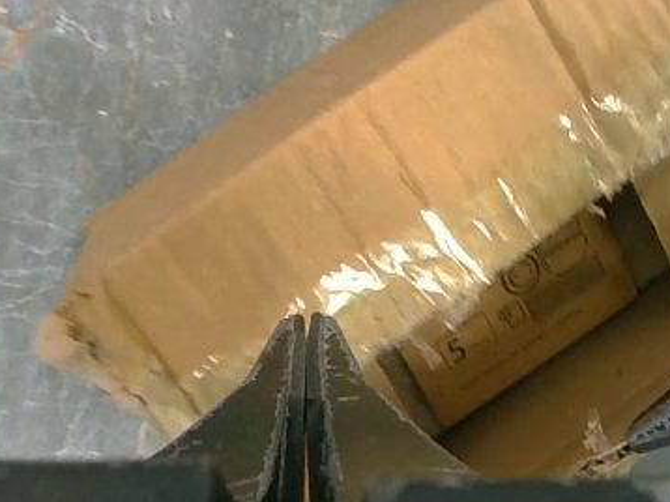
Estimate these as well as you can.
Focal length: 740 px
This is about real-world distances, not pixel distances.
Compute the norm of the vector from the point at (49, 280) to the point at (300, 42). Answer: Looks like 14.7 centimeters.
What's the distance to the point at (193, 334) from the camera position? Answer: 17.0 centimeters.
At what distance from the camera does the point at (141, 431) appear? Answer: Looks like 31.9 centimeters.
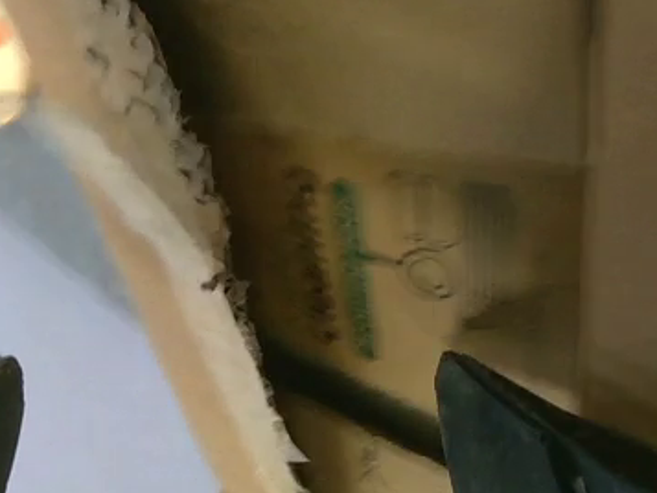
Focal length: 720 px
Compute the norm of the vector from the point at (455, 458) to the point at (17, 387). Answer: Looks like 8.8 centimeters.
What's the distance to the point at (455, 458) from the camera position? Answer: 13.9 centimeters.
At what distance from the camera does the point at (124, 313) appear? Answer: Looks like 58.8 centimeters.
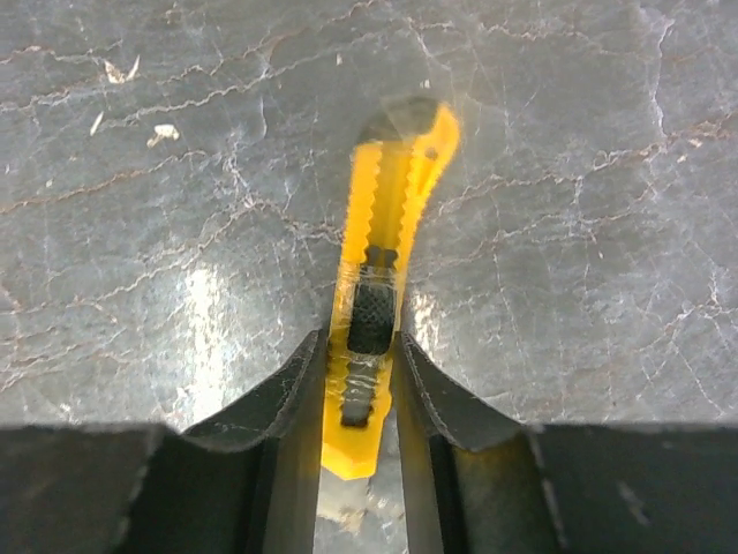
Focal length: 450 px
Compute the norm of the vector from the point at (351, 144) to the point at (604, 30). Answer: Looks like 9.6 centimeters.
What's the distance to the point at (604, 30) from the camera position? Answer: 15.4 centimeters.
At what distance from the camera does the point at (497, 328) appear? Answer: Looks like 15.9 centimeters.
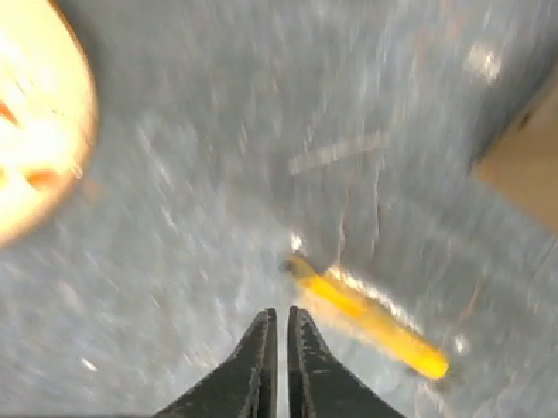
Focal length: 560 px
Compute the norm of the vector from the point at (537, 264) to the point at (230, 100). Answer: Looks like 22.8 centimeters.
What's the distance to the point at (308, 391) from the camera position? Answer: 8.9 centimeters.
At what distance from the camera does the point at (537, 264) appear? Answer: Looks like 36.0 centimeters.
